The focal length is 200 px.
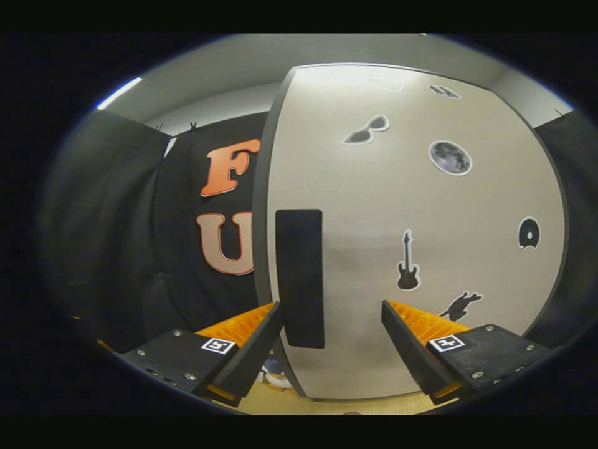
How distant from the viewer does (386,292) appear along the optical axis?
0.450ft

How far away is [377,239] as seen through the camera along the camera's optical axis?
142 millimetres

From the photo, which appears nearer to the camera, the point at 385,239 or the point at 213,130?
the point at 385,239

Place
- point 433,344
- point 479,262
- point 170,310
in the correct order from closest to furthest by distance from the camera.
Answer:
point 433,344 < point 479,262 < point 170,310

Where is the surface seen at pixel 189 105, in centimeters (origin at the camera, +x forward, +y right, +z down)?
(102.6, -84.5, -96.5)

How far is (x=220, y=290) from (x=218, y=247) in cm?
15.7

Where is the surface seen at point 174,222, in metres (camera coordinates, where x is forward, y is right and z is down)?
(0.609, -0.449, -0.012)

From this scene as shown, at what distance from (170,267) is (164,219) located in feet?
0.625

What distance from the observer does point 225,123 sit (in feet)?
1.788

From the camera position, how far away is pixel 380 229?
0.467ft

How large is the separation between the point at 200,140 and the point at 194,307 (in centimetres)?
65.9

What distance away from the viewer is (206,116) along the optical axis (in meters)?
1.057

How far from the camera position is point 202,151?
596 mm

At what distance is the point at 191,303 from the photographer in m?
0.585

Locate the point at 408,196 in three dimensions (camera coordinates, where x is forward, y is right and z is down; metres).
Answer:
(0.140, 0.086, -0.026)

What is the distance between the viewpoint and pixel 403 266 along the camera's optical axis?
13.6 cm

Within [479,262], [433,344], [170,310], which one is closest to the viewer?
[433,344]

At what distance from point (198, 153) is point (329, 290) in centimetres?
69.1

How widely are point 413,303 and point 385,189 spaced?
0.109 meters

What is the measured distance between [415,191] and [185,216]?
680 millimetres

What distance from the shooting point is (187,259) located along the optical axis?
0.599 m

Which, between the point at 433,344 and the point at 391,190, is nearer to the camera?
the point at 433,344

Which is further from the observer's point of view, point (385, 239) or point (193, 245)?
point (193, 245)
